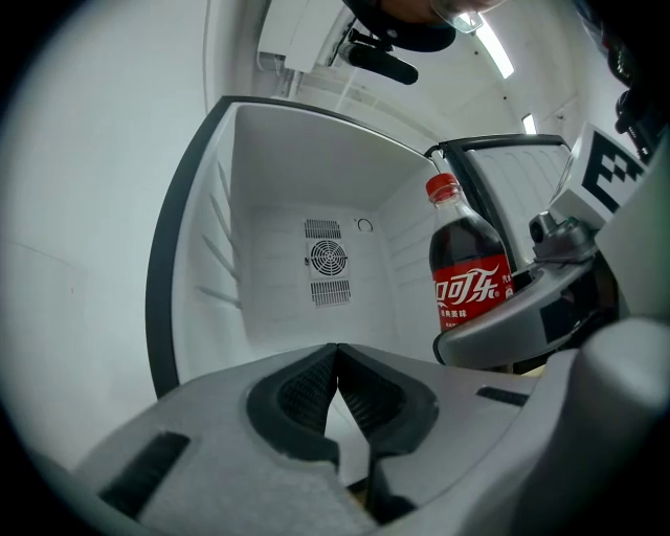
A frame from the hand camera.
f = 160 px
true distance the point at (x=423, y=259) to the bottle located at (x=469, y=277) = 238 mm
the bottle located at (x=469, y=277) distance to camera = 93 mm
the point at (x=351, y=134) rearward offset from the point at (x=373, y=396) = 137 mm
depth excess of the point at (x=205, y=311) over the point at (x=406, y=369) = 41 mm
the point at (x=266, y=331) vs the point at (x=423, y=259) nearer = the point at (x=266, y=331)
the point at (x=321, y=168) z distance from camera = 260 mm
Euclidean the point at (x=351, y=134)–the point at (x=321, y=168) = 80 mm
